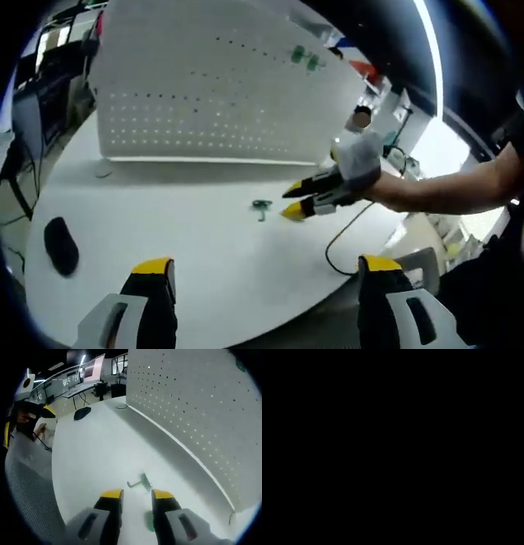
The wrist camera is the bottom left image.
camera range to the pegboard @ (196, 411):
0.154 meters
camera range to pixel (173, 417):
0.226 meters
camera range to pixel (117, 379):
2.289 meters
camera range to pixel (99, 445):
0.225 meters
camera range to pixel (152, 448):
0.233 meters
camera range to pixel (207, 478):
0.177 meters
